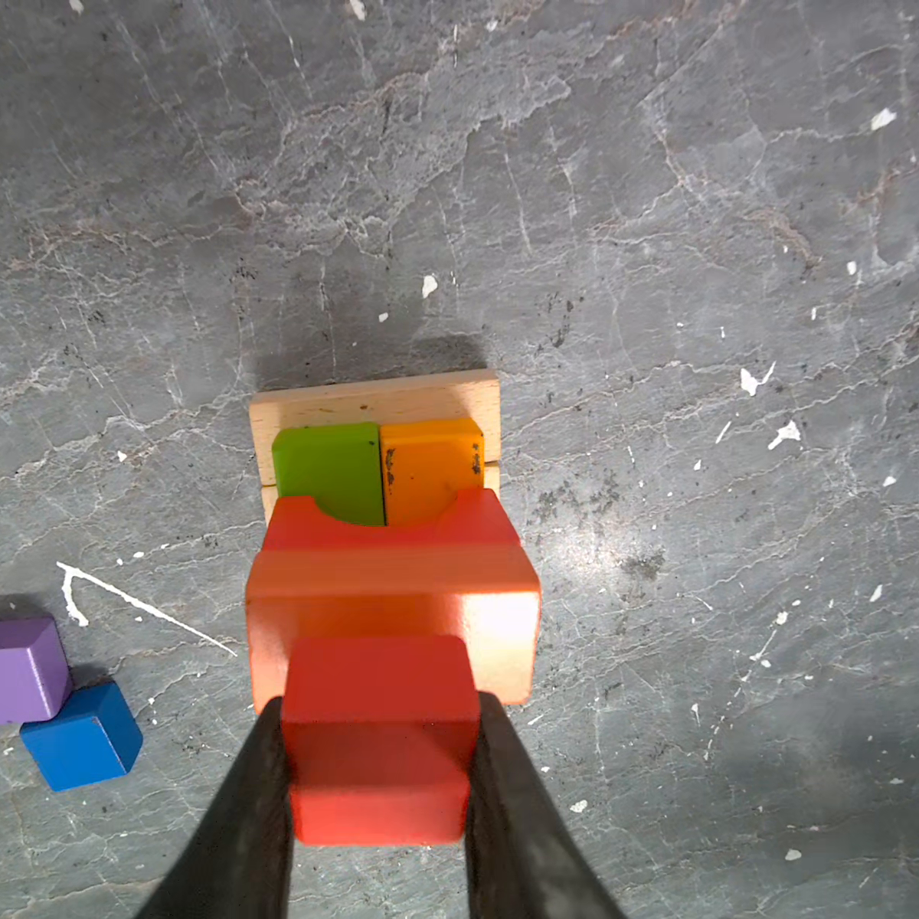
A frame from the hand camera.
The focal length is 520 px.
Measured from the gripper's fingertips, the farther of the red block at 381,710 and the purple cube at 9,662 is the purple cube.
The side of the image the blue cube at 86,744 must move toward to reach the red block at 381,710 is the right.
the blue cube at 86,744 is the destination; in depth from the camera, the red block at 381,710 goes farther
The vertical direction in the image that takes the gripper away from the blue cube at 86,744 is up.
